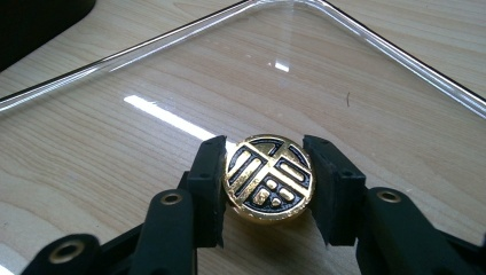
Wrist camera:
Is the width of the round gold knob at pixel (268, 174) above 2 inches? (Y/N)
N

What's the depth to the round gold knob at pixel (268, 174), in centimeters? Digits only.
7.6

